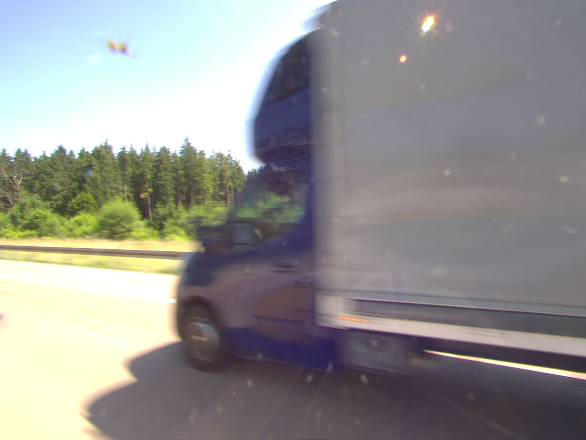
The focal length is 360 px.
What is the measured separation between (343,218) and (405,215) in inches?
22.7

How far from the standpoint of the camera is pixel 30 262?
1763 centimetres

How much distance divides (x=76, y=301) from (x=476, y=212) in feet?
27.1

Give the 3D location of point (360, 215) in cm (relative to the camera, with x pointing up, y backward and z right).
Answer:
(6, -443, 84)

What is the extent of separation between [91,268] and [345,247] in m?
14.3

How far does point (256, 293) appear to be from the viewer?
3.41 meters

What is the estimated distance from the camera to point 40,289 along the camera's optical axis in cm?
956

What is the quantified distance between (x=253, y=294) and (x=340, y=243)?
1.01 meters

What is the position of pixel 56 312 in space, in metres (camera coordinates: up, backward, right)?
(-1.64, -6.84, -4.32)

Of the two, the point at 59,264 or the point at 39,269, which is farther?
the point at 59,264

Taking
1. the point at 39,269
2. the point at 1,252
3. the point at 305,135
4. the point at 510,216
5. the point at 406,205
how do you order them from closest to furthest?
the point at 510,216, the point at 406,205, the point at 305,135, the point at 39,269, the point at 1,252

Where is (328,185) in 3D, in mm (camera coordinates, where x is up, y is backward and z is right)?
(278, -3044, 307)

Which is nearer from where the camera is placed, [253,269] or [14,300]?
[253,269]

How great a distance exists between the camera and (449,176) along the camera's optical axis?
2.25m

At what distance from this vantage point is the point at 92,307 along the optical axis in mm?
7242

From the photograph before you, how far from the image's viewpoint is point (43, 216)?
224 feet

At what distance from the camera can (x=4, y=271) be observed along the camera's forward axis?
13.9m

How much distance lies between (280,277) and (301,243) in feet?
1.38

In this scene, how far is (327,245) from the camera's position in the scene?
3086 millimetres

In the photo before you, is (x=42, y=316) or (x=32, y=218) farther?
(x=32, y=218)

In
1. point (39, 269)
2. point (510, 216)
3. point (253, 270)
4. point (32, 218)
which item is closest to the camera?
point (510, 216)

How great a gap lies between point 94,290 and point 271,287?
776 centimetres

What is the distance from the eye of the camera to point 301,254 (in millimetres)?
3126
